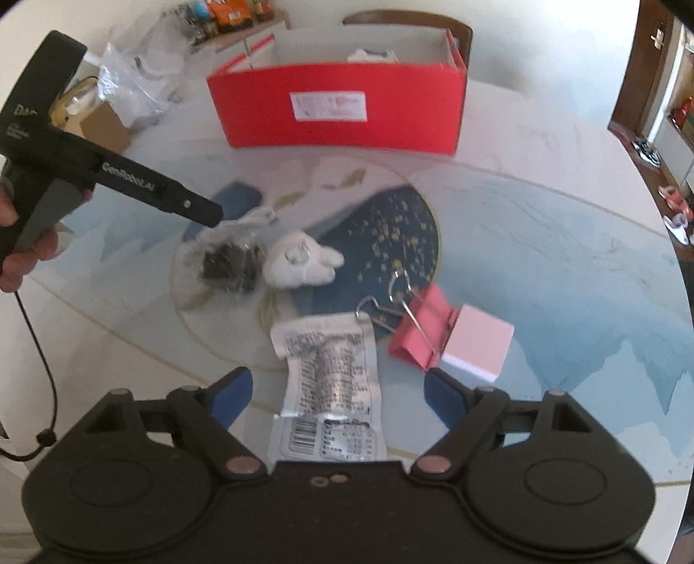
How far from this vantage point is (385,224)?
281 mm

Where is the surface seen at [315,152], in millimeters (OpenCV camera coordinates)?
(-28, -167, 352)

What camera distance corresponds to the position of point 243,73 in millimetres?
276

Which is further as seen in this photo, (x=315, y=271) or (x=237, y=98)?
(x=237, y=98)

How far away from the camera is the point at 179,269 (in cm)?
28.0

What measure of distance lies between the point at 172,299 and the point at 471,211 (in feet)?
0.943

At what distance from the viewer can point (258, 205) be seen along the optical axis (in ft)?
1.024

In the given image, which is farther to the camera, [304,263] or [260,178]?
[260,178]

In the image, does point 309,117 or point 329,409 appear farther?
point 309,117

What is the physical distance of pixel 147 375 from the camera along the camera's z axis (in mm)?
225

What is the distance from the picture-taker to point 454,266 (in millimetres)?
251

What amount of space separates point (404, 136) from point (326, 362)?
0.849 feet

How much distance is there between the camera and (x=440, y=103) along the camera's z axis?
0.892 ft

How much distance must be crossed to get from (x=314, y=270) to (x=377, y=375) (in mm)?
87

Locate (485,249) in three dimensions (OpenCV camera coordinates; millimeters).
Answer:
(126, -40, 257)

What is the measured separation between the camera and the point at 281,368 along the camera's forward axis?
0.220 m

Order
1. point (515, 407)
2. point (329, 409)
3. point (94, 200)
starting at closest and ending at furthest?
point (515, 407)
point (329, 409)
point (94, 200)

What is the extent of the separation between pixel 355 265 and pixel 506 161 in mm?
234

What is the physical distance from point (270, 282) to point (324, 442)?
0.122m

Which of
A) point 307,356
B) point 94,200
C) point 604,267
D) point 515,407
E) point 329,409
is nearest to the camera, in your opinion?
point 515,407

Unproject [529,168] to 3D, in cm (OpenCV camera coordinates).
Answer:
(22.4, -15.1, 31.3)

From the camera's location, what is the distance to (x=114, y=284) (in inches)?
11.11

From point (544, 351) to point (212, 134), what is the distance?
19.34 inches
